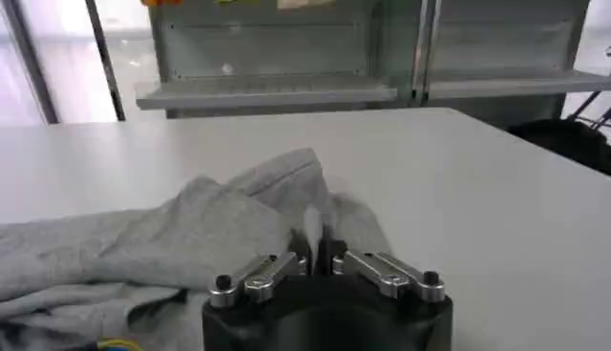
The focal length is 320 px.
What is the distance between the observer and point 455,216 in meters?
0.253

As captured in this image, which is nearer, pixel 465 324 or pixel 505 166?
pixel 465 324

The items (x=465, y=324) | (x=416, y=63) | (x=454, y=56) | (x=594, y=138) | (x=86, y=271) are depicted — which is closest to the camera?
(x=465, y=324)

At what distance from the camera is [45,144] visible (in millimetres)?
388

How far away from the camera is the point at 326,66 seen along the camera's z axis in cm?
143.4

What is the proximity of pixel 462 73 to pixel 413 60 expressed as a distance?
484 millimetres

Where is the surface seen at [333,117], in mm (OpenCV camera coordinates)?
(39, -101, 500)

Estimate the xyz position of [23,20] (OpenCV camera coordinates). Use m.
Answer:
(-1.334, -0.751, 1.467)

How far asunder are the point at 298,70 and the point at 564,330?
140.7 centimetres

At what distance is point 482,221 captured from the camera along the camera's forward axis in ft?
0.806

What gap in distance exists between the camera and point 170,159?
348mm

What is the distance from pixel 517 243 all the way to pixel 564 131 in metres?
1.322

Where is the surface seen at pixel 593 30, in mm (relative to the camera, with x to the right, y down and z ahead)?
(1383, -737, 1528)

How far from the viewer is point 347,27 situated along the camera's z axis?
1369mm

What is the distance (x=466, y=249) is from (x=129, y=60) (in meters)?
1.733

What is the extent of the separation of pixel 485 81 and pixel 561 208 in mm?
1156

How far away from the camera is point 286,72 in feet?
4.679

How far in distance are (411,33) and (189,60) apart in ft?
3.047

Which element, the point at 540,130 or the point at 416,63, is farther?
the point at 540,130

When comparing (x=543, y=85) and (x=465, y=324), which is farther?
(x=543, y=85)

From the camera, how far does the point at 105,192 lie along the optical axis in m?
0.283

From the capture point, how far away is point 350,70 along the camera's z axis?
144.1cm

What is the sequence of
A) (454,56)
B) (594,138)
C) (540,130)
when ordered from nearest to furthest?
(594,138)
(540,130)
(454,56)
